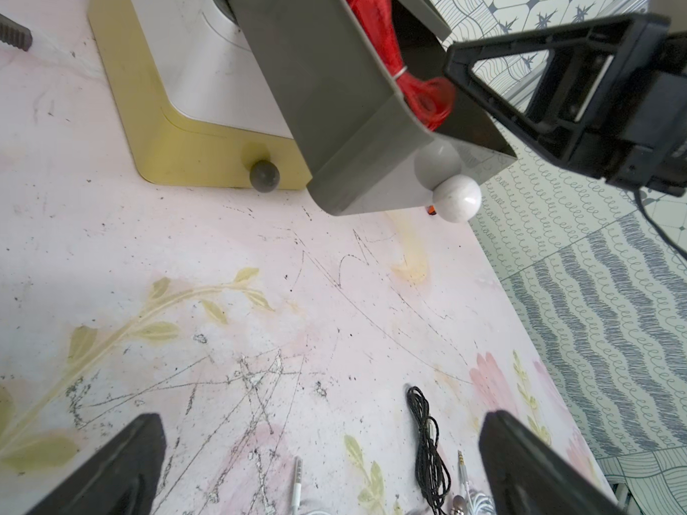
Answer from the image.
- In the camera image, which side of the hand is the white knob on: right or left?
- Right.
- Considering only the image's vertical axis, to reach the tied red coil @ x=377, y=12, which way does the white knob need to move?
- Up.
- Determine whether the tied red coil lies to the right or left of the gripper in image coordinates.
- Right.
